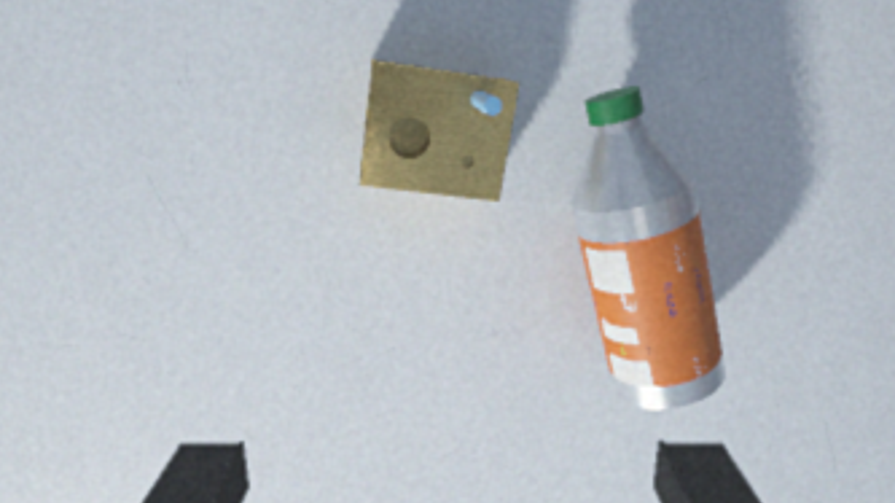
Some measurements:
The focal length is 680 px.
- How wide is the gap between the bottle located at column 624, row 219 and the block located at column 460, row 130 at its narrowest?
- Roughly 0.038 metres
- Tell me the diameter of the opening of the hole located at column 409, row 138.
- Roughly 0.022 metres
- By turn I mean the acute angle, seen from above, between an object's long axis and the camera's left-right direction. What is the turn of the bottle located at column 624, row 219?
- Roughly 74 degrees
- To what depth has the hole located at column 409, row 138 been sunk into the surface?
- Roughly 0.019 metres
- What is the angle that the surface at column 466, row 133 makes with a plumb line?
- Roughly 90 degrees
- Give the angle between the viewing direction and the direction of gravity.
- Roughly 18 degrees
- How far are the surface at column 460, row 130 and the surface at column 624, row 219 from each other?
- Roughly 0.099 metres
